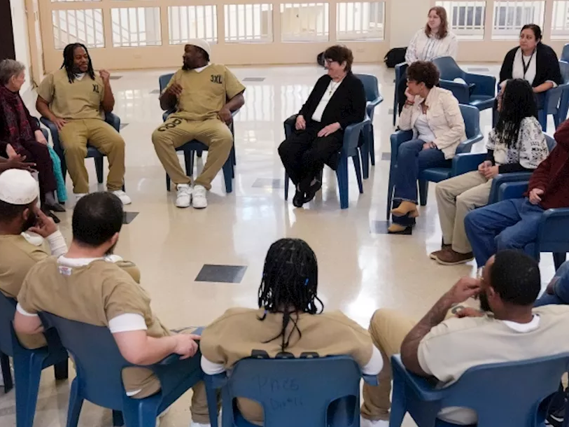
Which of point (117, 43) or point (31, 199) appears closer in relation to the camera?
point (31, 199)

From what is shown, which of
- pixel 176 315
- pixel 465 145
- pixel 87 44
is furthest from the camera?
pixel 87 44

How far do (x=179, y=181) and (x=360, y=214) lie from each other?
123cm

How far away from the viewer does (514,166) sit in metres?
4.06

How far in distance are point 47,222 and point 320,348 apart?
119cm

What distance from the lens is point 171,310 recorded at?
370 cm

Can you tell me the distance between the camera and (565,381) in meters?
2.84

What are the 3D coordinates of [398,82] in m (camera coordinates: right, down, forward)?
(1.01, -1.16, 7.12)

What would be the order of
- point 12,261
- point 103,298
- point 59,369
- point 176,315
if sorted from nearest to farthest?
1. point 103,298
2. point 12,261
3. point 59,369
4. point 176,315

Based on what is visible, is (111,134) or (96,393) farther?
(111,134)

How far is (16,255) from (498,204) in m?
2.22

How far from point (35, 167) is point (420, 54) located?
3.76 meters

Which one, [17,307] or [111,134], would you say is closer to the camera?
[17,307]

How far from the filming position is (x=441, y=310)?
2.19 meters

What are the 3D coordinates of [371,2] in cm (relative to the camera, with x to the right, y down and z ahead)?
(121, -291, 1108)

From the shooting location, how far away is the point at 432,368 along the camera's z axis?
207 cm

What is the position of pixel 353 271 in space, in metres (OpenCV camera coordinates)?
(0.36, 0.30, 4.16)

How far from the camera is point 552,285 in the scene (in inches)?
107

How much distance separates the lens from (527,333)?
6.77ft

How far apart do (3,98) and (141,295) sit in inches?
119

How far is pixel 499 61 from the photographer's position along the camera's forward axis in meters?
11.1

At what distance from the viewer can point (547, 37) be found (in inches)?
439

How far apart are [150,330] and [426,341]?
0.78 meters
